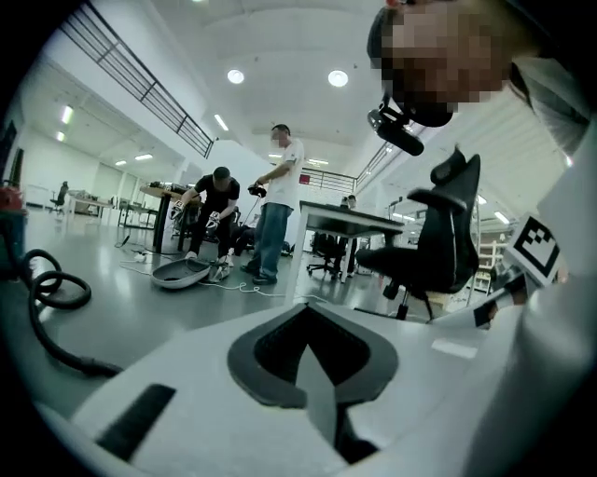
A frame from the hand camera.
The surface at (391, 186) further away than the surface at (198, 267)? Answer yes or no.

Yes.

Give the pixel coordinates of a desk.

(345, 219)

